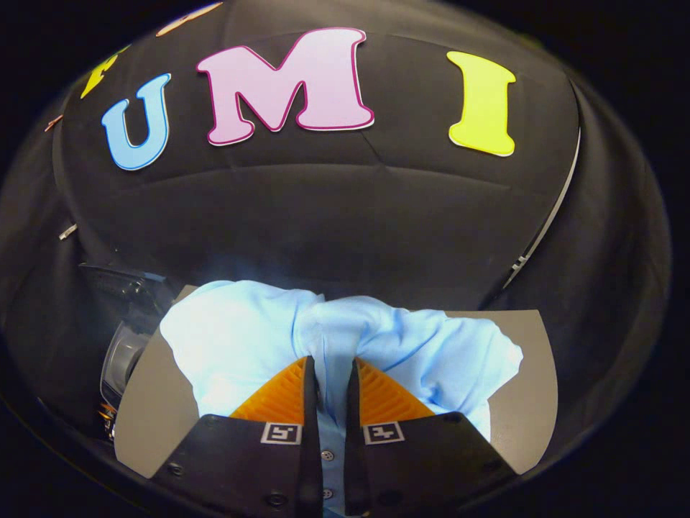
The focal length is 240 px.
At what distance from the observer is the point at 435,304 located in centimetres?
72.8

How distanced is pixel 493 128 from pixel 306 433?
54.2 cm

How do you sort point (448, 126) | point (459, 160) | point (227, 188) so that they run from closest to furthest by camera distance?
point (448, 126), point (459, 160), point (227, 188)

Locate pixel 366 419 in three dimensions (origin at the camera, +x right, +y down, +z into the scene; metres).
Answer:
(0.010, 0.072, 0.072)

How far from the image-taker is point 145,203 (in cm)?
50.6

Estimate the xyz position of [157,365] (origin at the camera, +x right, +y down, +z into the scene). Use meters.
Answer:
(-0.170, 0.109, 0.140)

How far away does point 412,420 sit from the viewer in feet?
0.208

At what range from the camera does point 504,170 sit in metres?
0.382

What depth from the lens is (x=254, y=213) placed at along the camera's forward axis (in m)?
0.534

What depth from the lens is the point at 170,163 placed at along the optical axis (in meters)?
0.430

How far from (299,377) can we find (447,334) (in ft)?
0.317

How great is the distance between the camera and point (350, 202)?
19.53 inches

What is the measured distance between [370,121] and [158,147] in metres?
0.522

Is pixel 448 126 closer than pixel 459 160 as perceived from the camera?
Yes

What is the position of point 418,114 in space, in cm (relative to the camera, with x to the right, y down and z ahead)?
(13.7, -30.4, 33.8)

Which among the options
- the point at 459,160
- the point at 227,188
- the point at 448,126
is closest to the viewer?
the point at 448,126

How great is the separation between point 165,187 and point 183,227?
6.09 inches

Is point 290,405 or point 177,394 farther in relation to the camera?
point 177,394

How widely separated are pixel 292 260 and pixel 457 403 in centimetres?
57.7

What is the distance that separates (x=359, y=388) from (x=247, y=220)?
0.548 metres

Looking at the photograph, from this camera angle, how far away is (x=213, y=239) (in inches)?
23.53

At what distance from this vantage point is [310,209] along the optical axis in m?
0.518

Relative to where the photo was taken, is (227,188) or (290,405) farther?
(227,188)
